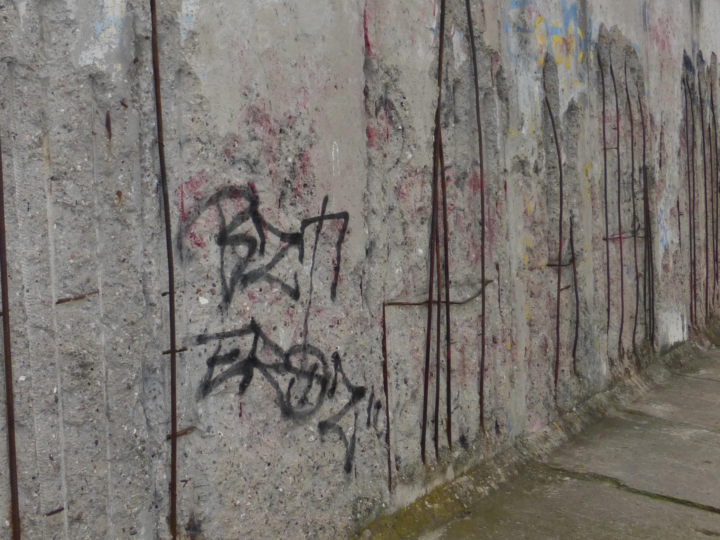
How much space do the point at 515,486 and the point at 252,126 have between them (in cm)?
202

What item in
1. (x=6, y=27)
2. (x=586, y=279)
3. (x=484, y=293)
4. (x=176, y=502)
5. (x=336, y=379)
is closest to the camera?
(x=6, y=27)

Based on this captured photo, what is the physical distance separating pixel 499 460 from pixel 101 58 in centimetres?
255

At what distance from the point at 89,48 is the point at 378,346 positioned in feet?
5.14

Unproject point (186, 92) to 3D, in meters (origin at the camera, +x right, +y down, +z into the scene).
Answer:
(-0.49, -0.50, 2.59)

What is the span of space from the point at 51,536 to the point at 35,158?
0.90 meters

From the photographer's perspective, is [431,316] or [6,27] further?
[431,316]

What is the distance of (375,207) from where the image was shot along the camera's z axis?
3388 millimetres

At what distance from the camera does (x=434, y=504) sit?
12.0 ft

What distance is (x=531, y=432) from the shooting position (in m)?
4.40

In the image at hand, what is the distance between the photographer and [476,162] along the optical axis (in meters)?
3.98

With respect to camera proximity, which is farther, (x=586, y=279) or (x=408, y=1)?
(x=586, y=279)

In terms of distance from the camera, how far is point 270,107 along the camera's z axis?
288 centimetres

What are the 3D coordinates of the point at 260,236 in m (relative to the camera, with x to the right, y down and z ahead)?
(-0.30, -0.11, 2.86)

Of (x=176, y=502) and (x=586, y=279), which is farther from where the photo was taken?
(x=586, y=279)

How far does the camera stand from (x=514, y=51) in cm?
427

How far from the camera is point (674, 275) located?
6.20 m

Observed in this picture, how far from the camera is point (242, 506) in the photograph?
283cm

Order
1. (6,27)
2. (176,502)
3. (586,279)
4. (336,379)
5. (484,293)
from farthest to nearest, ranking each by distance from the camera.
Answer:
(586,279) → (484,293) → (336,379) → (176,502) → (6,27)

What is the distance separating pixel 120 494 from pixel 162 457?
16 centimetres

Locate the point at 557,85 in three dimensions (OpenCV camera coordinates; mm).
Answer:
(1006, -939, 4686)

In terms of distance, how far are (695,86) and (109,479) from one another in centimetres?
561

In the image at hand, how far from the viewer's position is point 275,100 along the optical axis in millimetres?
2902
